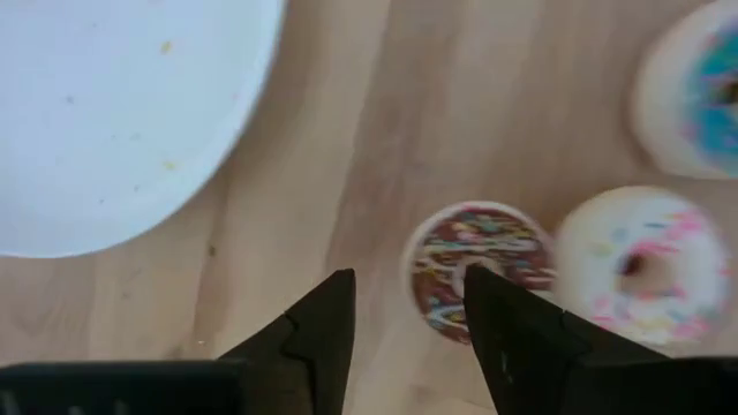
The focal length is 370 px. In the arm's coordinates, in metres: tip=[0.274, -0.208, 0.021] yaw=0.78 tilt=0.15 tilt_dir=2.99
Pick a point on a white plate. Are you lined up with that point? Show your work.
White plate: pixel (134, 74)
Where the gripper would land: (406, 251)
Error right in the picture ≈ -0.098 m
Error up in the picture ≈ 0.062 m
Picture right, in the arm's axes = (cos(yaw), sin(yaw)) = (cos(0.78), sin(0.78)) = (0.711, 0.703)
Picture up, in the arm's axes = (-sin(yaw), cos(yaw)) = (-0.703, 0.711)
Move = error right × picture right + error up × picture up = -0.098 × (0.711, 0.703) + 0.062 × (-0.703, 0.711) = (-0.113, -0.025) m
Goal = tip + move = (0.274, -0.208) + (-0.113, -0.025) = (0.161, -0.233) m
Distance to move = √((-0.113)² + (-0.025)²) = 0.116 m
Lined up (within 0.02 m)? 0.116 ≥ 0.02, so no
